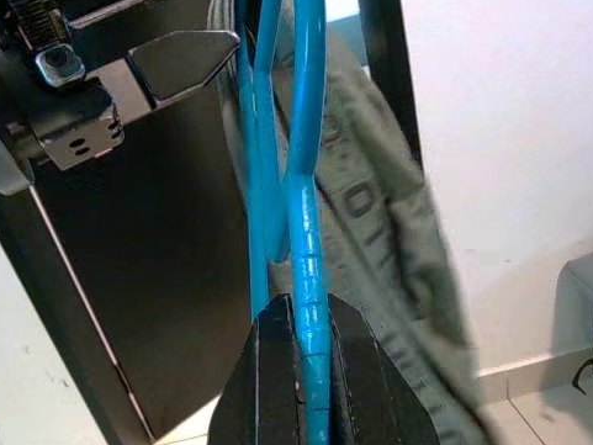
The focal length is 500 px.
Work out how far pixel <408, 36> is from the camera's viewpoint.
893 mm
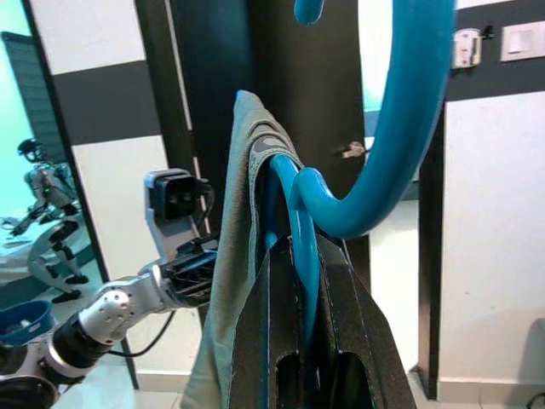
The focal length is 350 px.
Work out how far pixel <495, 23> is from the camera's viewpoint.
832 mm
